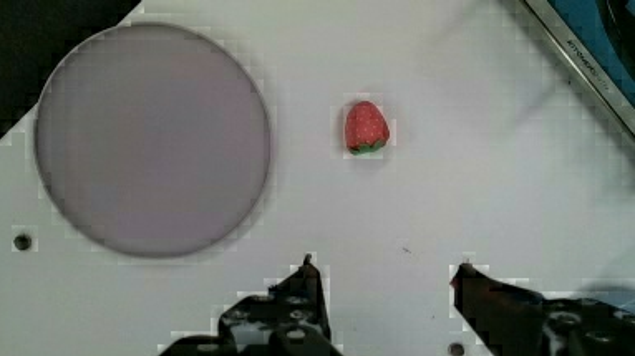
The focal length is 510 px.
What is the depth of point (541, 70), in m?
0.518
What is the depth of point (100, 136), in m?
0.484
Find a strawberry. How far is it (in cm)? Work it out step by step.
Pixel: (365, 126)
Endpoints: (363, 101), (368, 149)
Size in pixels = sqrt((368 - 363)**2 + (149 - 101)**2) = 48 px
Physical size ~ 4.9 cm
Depth = focal length * physical size / size in pixels = 510 * 4.9 / 48 = 52.1 cm
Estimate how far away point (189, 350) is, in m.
0.102
